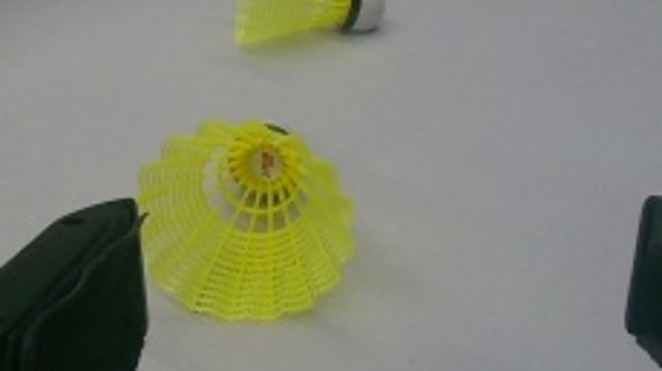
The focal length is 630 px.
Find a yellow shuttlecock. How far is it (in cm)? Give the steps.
Location: (246, 208)
Opposite edges: (246, 125), (246, 317)
Apparent span = 317 − 125 = 192 px
Physical span ≈ 6.2 cm
Depth = focal length × physical span ÷ apparent span = 630 × 6.2 ÷ 192 = 20.3 cm
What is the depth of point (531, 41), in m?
0.346
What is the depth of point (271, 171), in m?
0.225
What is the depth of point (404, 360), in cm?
18.0
